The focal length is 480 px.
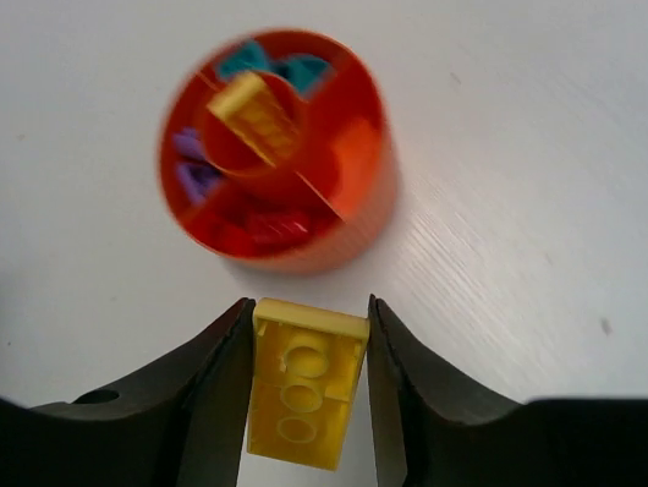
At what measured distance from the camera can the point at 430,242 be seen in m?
0.348

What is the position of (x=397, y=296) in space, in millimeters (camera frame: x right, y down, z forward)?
(54, 39, 347)

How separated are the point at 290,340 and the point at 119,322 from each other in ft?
1.052

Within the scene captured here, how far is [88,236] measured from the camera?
0.428 meters

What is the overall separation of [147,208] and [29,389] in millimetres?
187

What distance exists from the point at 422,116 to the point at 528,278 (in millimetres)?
144

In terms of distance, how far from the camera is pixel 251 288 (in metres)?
0.378

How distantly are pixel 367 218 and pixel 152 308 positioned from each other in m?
0.212

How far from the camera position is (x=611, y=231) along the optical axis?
1.043ft

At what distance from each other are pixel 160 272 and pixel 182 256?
23mm

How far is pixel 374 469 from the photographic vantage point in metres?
0.327

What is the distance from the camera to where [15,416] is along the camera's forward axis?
3.9cm

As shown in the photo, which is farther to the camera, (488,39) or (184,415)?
(488,39)

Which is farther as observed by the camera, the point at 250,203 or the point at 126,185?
the point at 126,185

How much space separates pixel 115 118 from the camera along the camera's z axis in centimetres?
44.6

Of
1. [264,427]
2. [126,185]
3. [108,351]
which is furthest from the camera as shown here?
[126,185]

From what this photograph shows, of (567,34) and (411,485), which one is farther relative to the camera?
(567,34)

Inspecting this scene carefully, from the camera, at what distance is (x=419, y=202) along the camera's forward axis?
1.169 feet

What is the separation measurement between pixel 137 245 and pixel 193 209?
0.450 feet

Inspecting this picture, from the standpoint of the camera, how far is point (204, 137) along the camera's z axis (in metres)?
0.277

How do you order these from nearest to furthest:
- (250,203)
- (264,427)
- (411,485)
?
(411,485)
(264,427)
(250,203)

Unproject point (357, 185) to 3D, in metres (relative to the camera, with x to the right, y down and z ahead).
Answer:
(0.024, -0.041, 0.343)

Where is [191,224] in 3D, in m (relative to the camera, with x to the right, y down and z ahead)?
(-0.082, -0.012, 0.297)
